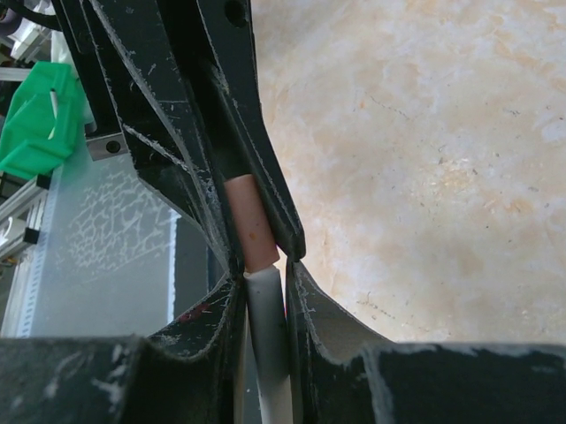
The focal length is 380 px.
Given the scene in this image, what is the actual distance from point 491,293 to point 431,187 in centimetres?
8.7

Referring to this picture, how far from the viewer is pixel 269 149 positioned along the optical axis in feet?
0.39

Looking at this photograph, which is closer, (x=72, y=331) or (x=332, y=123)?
(x=332, y=123)

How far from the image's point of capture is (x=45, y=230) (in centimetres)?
68.9

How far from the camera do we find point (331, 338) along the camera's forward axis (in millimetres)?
76

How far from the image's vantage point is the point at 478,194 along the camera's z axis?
0.868 ft

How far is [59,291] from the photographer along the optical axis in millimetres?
581

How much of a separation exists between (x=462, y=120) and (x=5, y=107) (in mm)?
3733

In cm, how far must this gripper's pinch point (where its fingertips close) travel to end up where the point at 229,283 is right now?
3.8

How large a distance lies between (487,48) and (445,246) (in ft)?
0.53

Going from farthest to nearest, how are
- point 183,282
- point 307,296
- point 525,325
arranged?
point 183,282
point 525,325
point 307,296

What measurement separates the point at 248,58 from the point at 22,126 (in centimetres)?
85.8

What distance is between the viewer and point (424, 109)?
312 millimetres

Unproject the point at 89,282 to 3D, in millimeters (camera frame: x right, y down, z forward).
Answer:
(-272, 99, 533)

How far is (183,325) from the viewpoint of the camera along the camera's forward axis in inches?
3.22

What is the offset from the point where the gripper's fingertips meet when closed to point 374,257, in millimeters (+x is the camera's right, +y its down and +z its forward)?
(76, 14, 148)

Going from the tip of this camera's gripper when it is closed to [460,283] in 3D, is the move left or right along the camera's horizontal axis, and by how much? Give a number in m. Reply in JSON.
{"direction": "right", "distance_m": 0.123}

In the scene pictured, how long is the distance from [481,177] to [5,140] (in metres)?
0.88

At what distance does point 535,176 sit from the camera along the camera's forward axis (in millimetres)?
247

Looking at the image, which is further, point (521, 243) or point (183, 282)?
point (183, 282)

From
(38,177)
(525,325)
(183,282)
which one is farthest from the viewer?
(38,177)

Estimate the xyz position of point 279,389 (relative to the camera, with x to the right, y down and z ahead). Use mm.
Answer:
(-1, 51, 110)

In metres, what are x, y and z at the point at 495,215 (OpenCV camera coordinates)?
(0.142, 0.002, 0.254)

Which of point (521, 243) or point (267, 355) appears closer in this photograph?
point (267, 355)

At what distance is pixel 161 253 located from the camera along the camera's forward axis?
0.45m

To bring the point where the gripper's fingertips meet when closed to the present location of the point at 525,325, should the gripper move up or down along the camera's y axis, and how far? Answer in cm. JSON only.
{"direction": "down", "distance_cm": 4.6}

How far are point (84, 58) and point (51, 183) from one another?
72.1 cm
